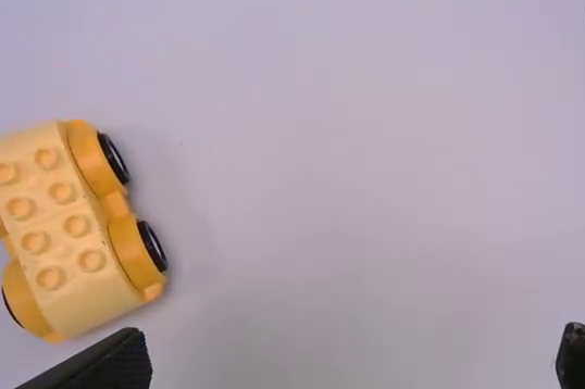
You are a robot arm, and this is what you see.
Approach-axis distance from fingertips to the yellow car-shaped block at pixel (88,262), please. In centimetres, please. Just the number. 7.4
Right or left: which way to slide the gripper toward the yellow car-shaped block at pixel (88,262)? left
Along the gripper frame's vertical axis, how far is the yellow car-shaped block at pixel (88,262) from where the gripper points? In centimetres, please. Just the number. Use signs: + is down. 2.9
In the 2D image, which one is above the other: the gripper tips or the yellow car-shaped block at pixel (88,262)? the yellow car-shaped block at pixel (88,262)
